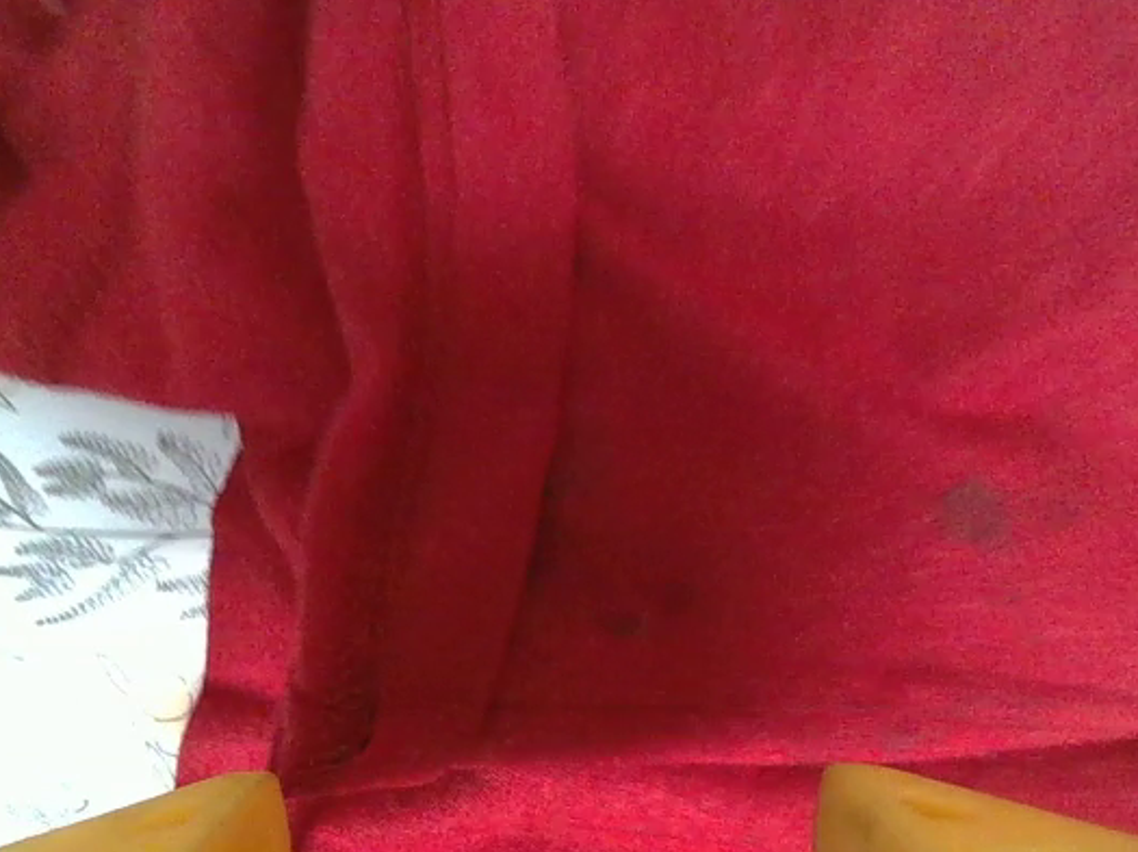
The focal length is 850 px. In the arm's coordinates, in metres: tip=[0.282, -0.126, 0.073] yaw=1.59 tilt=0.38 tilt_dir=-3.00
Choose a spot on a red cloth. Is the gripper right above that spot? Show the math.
Red cloth: at (712, 356)
Spot straight below the gripper: (561, 677)
Gap right in the image ~ 0.023 m
Gap up in the image ~ 0.053 m
Image right, in the arm's axes = (cos(yaw), sin(yaw)) = (cos(1.59), sin(1.59)) = (-0.019, 1.000)
Image up, in the arm's axes = (-sin(yaw), cos(yaw)) = (-1.000, -0.019)
Move = gap right * image right + gap up * image up = 0.023 * (-0.019, 1.000) + 0.053 * (-1.000, -0.019) = (-0.053, 0.022) m
Goal = tip + move = (0.282, -0.126) + (-0.053, 0.022) = (0.229, -0.104) m
Distance to move = sqrt((-0.053)**2 + 0.022**2) = 0.057 m
Lined up (within 0.02 m)? 0.057 >= 0.02, so no
